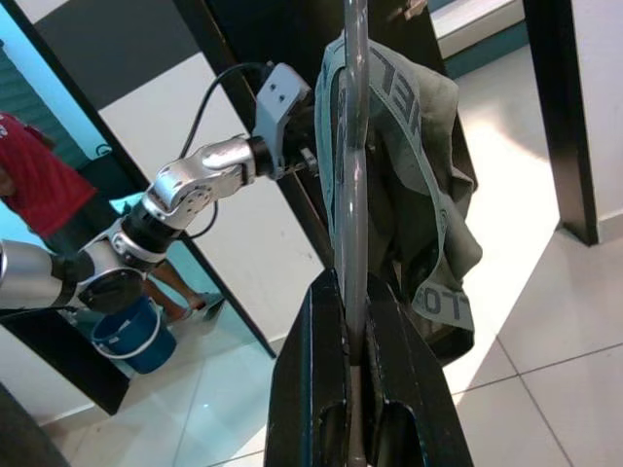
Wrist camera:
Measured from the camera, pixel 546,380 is 90 centimeters away.
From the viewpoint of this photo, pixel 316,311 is 8 centimeters away.
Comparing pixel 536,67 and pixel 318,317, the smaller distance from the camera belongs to pixel 318,317.
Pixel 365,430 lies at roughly 7 centimeters from the camera.
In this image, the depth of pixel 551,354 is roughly 92 centimeters.
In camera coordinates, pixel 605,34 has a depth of 88 centimeters.
